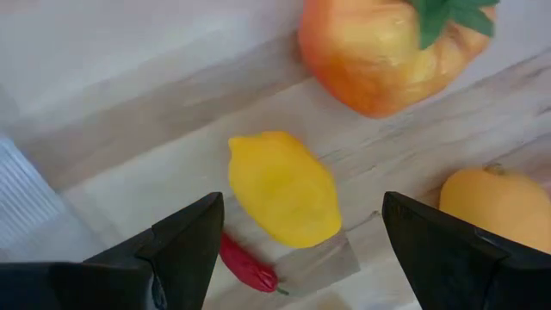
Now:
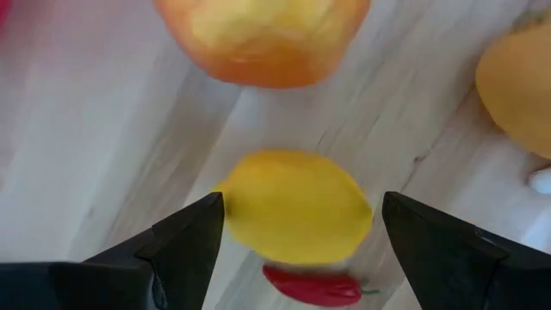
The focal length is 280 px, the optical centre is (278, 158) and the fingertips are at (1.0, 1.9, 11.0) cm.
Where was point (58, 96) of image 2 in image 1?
out of view
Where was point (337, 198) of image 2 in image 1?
[324, 203]
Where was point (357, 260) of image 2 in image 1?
[288, 261]
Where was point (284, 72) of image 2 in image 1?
[361, 96]
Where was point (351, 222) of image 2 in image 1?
[324, 223]
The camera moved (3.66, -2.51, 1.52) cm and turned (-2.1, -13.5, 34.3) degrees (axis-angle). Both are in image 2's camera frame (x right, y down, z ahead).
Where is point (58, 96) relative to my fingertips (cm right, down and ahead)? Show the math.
Same point in image 1: out of view, so can't triangulate
Depth by eye ≈ 13.7 cm
Right of the camera ≈ -10.9 cm
Down from the camera ≈ -3.1 cm
From the fingertips = (right, down, depth) - fingertips = (-10.9, -3.1, 13.7) - (1.0, 1.9, 11.0) = (-11.9, -5.0, 2.7) cm
Would the fingertips close on that exact spot? no
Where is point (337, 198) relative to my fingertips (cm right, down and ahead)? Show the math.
Same point in image 1: (324, 203)
Lens distortion: small
Corrected for the turn = (324, 203) rotated by (2.1, 13.5, -34.3) degrees = (408, 140)
Disparity in x = 408 - 337 = 71 px
Pixels from centre = 408 - 278 = 130 px
Depth = (focal length * move right - pixels from centre * move ahead) / disparity = (280 * 3.66 - 130 * 1.52) / 71 = (1024.8 - 197.6) / 71 = 827.2 / 71 = 11.7 cm
Right of the camera = (x - centre x) * depth / focal length = (337 - 278) * 11.7 / 280 = 2.5 cm
Down from the camera = (y - centre y) * depth / focal length = (198 - 158) * 11.7 / 280 = 1.7 cm
From the fingertips = (right, down, depth) - fingertips = (2.5, 1.7, 11.7) - (1.0, 1.9, 11.0) = (1.5, -0.2, 0.7) cm
Would the fingertips close on that exact spot? maybe
